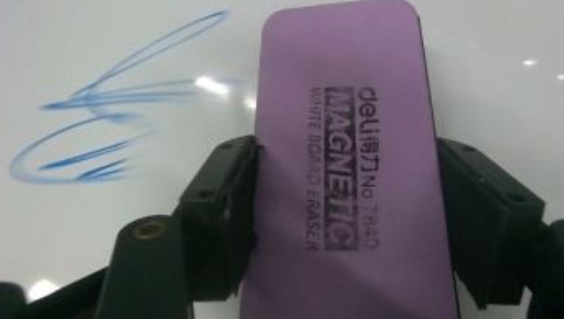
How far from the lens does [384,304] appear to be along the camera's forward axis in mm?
74

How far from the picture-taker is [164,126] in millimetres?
142

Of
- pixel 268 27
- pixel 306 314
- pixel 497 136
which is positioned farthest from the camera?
pixel 497 136

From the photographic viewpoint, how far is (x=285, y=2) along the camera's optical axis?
0.513ft

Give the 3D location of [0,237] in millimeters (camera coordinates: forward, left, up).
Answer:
(135, 99, -27)

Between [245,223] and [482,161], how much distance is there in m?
0.054

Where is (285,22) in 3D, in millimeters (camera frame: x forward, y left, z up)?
(100, -1, 39)

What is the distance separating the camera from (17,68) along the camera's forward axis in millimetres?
162

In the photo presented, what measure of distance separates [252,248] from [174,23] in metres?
0.118

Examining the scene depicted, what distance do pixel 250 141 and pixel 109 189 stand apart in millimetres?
72

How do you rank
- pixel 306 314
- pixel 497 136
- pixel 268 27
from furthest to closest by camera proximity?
pixel 497 136, pixel 268 27, pixel 306 314

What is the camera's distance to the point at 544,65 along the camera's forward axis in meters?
0.130

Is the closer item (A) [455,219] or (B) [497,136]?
(A) [455,219]

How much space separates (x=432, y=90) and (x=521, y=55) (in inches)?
1.55

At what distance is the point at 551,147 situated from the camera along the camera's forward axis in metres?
0.119

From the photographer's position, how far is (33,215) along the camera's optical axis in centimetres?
13.6

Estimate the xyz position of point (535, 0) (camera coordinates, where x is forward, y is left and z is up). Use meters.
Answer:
(0.141, -0.106, 0.067)

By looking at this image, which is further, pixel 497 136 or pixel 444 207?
pixel 497 136

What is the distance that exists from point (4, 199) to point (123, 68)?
0.215ft

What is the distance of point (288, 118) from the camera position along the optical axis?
0.297 ft

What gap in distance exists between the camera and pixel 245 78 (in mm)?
145

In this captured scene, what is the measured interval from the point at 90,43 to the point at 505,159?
0.175 metres

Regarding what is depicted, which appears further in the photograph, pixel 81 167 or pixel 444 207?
pixel 81 167
